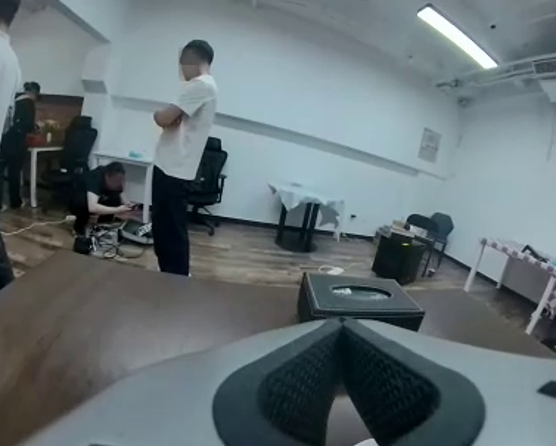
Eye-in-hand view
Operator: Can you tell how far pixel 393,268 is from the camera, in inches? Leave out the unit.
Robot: 89.7
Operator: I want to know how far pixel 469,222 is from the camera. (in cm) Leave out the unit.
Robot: 292.9
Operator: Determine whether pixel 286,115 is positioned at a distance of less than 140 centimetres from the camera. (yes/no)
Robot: No.
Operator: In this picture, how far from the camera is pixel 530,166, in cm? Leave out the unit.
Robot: 185.9
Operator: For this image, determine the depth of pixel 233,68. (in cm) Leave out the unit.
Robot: 275.2
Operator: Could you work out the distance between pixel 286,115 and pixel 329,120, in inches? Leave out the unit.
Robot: 25.5
